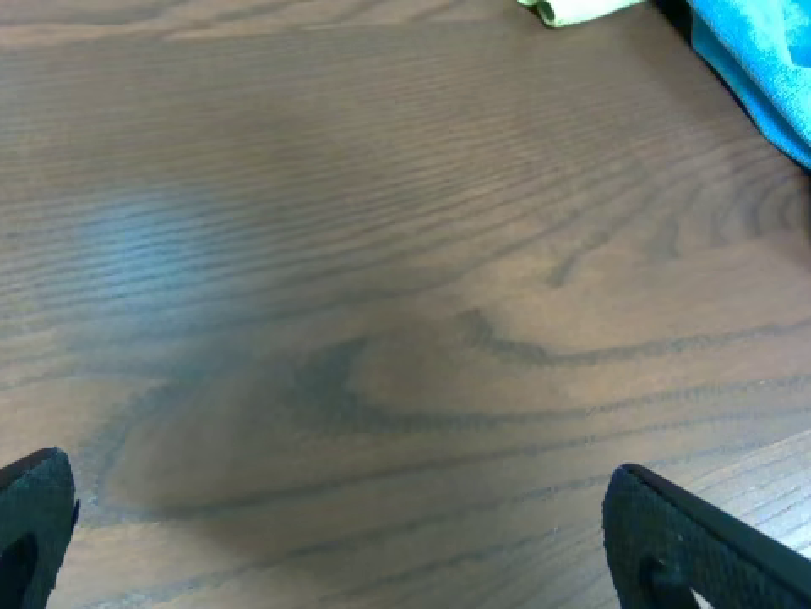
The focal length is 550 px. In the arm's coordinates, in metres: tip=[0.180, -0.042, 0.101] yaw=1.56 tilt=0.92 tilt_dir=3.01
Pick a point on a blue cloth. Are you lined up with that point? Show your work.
Blue cloth: at (789, 49)
Where the gripper would land if lowered vertically: (286, 544)
Offset right in the picture: about 0.287 m
Offset up in the picture: about 0.278 m
Picture right, in the arm's axes = (cos(yaw), sin(yaw)) = (cos(1.56), sin(1.56)) = (0.011, 1.000)
Picture up, in the arm's axes = (-sin(yaw), cos(yaw)) = (-1.000, 0.011)
Move = offset right * picture right + offset up * picture up = 0.287 * (0.011, 1.000) + 0.278 * (-1.000, 0.011) = (-0.275, 0.290) m
Goal = tip + move = (0.180, -0.042) + (-0.275, 0.290) = (-0.095, 0.248) m
Length of the move = sqrt((-0.275)^2 + 0.290^2) = 0.400 m
Lined up (within 0.02 m)? 0.400 >= 0.02, so no
